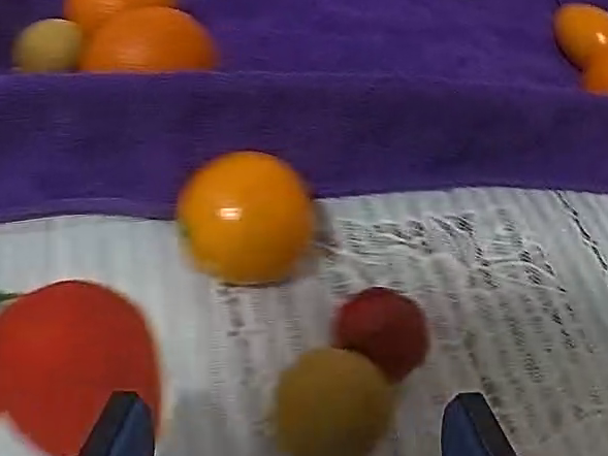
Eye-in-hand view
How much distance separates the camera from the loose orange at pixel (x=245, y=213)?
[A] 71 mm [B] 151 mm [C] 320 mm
[B]
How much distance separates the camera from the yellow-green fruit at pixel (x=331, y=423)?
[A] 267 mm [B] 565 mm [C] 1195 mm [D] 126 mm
[D]
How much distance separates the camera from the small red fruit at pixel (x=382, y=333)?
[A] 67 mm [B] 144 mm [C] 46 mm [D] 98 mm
[B]
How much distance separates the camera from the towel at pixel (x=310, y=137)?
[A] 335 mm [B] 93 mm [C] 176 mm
[C]
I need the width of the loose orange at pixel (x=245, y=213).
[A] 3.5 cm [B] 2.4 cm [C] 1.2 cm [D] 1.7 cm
[A]
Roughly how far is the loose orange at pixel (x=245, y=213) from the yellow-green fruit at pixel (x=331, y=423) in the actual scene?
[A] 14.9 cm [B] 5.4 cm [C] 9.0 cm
[B]
